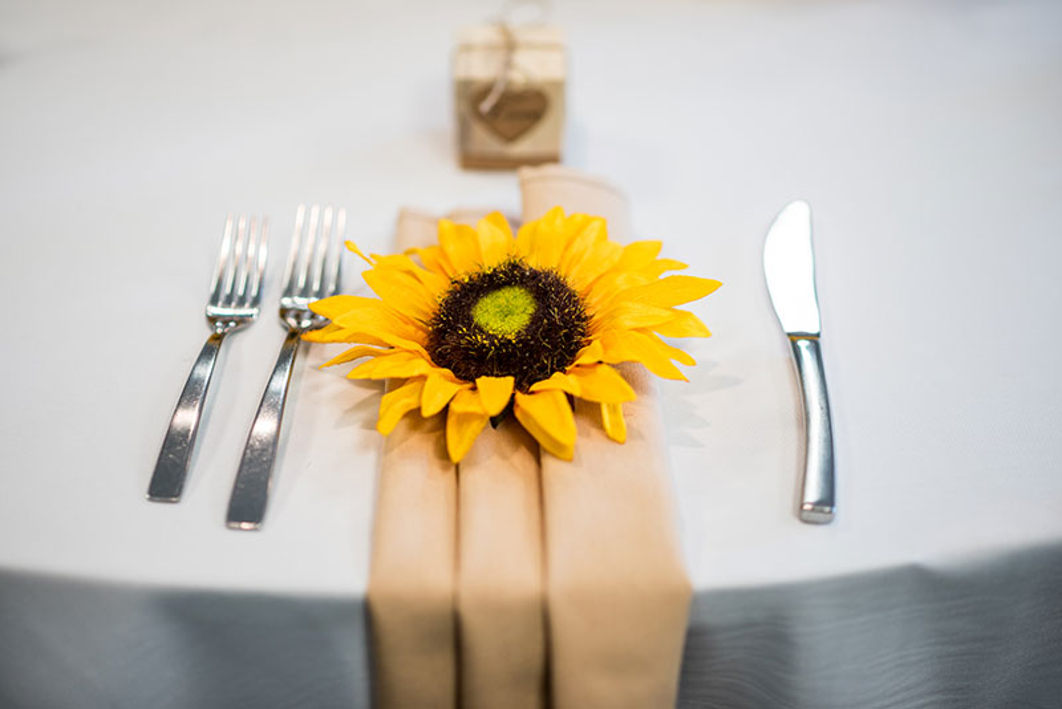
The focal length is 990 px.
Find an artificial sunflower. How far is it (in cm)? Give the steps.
Position in the image: (515, 327)
Edges: (308, 339), (718, 283)
Size in the image = √((718 − 308)² + (339 − 283)²) = 414 px
True size ≈ 17.9 cm
Depth = focal length × true size ÷ size in the image = 990 × 17.9 ÷ 414 = 42.8 cm
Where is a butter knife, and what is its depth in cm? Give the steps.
Position in the image: (803, 347)
Edges: (787, 206), (825, 522)
Size in the image = √((825 − 787)² + (522 − 206)²) = 318 px
True size ≈ 15.8 cm
Depth = focal length × true size ÷ size in the image = 990 × 15.8 ÷ 318 = 49.2 cm
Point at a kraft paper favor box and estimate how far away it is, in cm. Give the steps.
Position in the image: (509, 96)
Edges: (506, 167), (513, 27)
Size in the image = √((513 − 506)² + (167 − 27)²) = 140 px
True size ≈ 8.4 cm
Depth = focal length × true size ÷ size in the image = 990 × 8.4 ÷ 140 = 59.4 cm
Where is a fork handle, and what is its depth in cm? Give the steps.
Position in the image: (263, 444)
Edges: (239, 529), (292, 329)
Size in the image = √((292 − 239)² + (529 − 329)²) = 207 px
True size ≈ 8.7 cm
Depth = focal length × true size ÷ size in the image = 990 × 8.7 ÷ 207 = 41.6 cm
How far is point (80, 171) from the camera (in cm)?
59.3
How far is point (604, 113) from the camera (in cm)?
67.3
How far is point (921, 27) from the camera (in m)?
0.743
